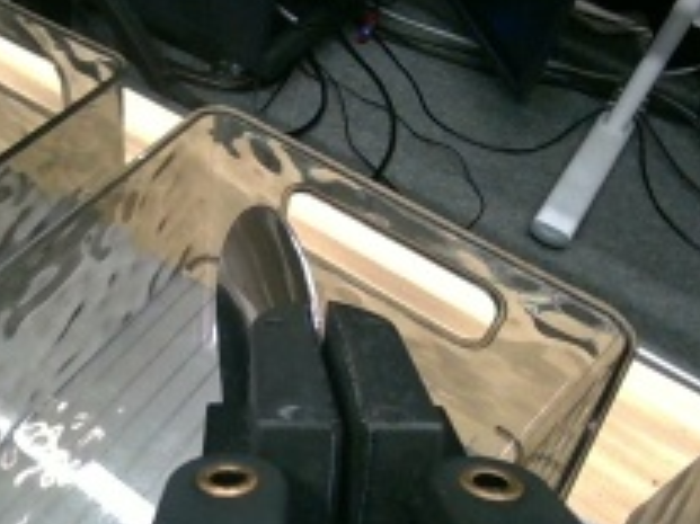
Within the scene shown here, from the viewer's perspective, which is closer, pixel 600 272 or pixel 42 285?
pixel 42 285

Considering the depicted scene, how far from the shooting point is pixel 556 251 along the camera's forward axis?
1340 millimetres

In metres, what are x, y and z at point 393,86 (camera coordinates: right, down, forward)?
(0.082, -0.356, 1.549)

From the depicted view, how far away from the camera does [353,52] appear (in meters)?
1.599

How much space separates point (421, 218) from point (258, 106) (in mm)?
1256

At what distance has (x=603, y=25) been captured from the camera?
179.2 centimetres

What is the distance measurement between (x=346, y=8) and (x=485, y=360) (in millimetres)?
1368

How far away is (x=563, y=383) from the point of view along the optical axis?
0.244 m

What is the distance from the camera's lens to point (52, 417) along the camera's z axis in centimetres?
24.0

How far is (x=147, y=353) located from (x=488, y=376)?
0.122m

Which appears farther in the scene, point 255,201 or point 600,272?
point 600,272

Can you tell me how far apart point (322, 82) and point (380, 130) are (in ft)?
0.559

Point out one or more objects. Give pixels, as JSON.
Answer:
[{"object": "spoon", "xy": [265, 265]}]

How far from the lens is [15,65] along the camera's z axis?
0.287 metres

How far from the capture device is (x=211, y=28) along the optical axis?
1.357 meters

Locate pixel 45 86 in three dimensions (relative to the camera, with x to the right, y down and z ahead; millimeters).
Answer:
(-122, -71, 285)

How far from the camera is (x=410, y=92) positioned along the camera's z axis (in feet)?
5.057

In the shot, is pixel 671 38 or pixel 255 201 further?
pixel 671 38
